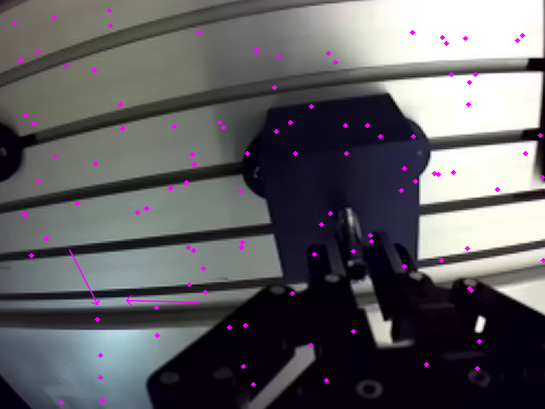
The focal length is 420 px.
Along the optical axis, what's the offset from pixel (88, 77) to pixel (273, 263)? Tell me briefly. 7.1 cm farther.
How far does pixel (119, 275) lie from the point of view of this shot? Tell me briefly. Approximately 32.9 cm.
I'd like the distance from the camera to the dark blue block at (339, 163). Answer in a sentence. It's roughly 18.8 cm from the lens.
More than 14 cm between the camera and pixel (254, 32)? yep
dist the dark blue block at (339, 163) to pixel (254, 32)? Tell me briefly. About 9.7 cm.
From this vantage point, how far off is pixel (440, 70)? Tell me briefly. 23.3 cm, roughly.
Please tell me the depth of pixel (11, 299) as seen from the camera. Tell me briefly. 36.4 cm.
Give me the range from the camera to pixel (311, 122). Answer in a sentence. Its depth is about 21.6 cm.
